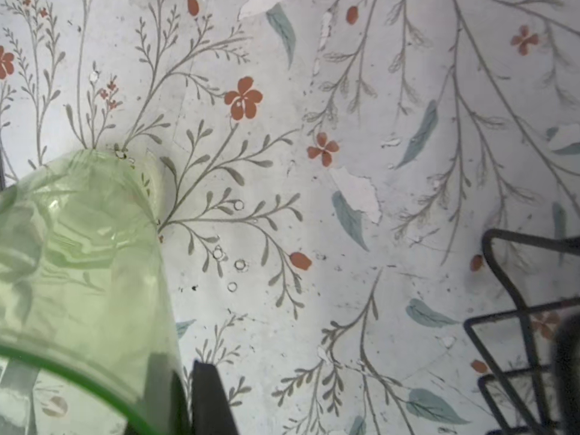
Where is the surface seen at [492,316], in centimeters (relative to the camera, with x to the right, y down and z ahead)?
(9.2, 4.2, 23.6)

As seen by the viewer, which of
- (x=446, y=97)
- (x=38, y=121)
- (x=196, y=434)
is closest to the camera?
(x=196, y=434)

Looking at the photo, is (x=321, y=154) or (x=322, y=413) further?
(x=322, y=413)

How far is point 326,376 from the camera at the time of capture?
0.234 metres

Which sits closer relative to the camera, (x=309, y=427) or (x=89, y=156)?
(x=89, y=156)

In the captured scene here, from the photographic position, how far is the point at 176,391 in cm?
8.1

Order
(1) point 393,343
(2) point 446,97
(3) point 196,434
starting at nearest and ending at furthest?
(3) point 196,434
(2) point 446,97
(1) point 393,343

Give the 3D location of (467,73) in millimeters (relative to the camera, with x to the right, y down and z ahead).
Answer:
(81, -66, 215)

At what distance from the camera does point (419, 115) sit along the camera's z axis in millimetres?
215

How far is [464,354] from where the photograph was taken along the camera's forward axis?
0.243m

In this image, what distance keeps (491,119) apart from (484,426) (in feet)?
0.473

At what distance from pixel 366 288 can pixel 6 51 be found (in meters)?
0.220

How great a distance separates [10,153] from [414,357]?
9.14 inches

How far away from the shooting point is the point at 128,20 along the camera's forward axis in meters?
0.181

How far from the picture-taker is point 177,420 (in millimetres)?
75

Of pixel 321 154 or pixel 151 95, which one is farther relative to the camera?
pixel 321 154

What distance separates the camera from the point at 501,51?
0.708 ft

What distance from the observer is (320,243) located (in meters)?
0.220

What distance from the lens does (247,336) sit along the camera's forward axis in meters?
0.223

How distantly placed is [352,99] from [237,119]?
0.187 ft

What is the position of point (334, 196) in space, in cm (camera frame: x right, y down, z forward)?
(2.0, -1.1, 21.6)

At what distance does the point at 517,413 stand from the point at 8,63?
30.9 cm

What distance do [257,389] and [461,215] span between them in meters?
0.132
